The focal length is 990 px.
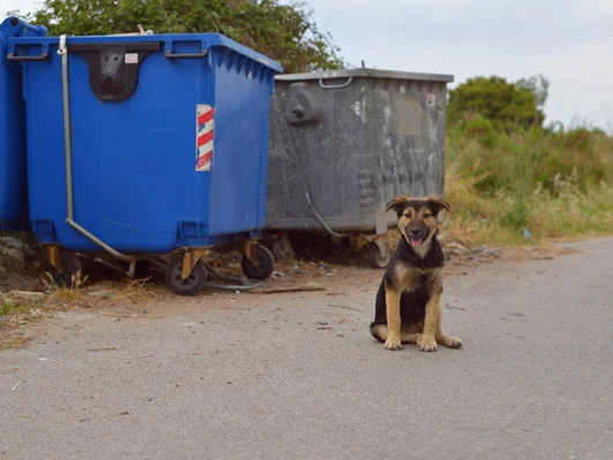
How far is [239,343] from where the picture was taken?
5.83m

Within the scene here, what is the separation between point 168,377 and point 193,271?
9.38 ft

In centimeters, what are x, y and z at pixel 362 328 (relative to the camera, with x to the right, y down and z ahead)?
(37, 64, 644)

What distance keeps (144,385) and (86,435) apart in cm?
84

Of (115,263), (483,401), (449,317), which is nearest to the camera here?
(483,401)

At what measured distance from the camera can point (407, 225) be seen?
5643mm

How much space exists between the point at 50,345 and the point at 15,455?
207 cm

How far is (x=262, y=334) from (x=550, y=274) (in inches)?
179

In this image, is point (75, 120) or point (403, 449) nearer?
point (403, 449)

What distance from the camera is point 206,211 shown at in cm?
746

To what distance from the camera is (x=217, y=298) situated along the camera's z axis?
772 cm

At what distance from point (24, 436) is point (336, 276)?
586cm

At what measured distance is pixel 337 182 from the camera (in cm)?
983

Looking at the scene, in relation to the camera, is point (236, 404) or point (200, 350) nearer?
point (236, 404)

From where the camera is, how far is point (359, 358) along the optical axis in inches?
214

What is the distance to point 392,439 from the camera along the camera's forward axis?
3.86m

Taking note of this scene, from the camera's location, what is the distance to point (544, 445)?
12.5 feet

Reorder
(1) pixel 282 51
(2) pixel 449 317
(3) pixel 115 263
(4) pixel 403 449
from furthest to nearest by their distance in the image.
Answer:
(1) pixel 282 51
(3) pixel 115 263
(2) pixel 449 317
(4) pixel 403 449

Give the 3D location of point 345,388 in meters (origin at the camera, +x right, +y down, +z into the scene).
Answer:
(0.19, 0.76, 4.72)

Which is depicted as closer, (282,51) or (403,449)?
(403,449)

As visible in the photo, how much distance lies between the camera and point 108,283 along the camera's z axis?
8.07 metres

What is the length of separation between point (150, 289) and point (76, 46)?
6.49 ft

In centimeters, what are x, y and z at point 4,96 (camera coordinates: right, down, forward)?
(-234, -104, 766)
